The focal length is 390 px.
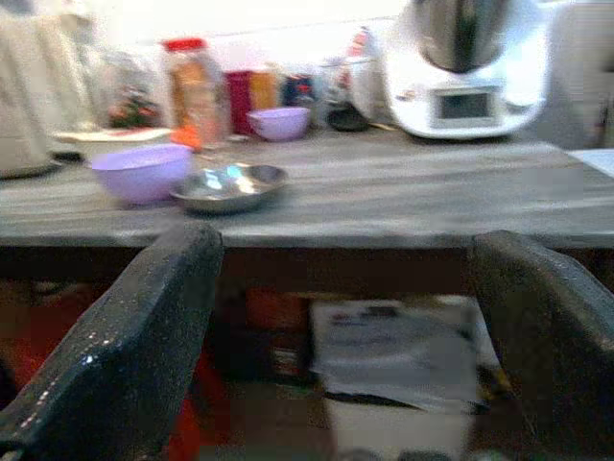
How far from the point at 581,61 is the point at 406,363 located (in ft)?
2.667

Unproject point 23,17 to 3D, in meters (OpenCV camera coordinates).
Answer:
(-0.769, -0.561, 1.057)

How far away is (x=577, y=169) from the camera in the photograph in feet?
1.758

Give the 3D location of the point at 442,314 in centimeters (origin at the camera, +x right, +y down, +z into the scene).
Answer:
(33.5, 22.1, 96.3)

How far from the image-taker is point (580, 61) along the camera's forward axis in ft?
3.007

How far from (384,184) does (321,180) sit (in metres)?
0.096

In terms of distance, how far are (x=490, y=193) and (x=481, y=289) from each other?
1.398ft

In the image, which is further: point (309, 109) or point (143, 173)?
point (309, 109)

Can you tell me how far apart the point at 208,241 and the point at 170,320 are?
26 millimetres

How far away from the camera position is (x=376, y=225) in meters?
0.420

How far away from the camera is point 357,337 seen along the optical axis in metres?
0.923

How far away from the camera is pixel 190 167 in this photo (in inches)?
22.26

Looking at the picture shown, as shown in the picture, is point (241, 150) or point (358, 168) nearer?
point (358, 168)

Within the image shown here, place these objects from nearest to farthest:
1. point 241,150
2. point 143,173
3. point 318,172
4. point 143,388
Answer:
point 143,388
point 143,173
point 318,172
point 241,150

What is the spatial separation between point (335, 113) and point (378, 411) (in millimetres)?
687

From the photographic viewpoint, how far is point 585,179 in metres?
0.496

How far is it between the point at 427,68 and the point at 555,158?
30.5 centimetres

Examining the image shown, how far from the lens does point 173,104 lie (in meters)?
1.027

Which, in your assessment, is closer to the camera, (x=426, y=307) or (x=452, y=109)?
(x=452, y=109)

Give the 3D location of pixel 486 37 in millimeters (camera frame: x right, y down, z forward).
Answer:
(334, -348, 722)

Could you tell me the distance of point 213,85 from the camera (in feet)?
3.234

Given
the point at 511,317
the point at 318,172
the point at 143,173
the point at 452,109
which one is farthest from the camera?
the point at 452,109

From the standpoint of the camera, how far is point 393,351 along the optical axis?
2.868 ft
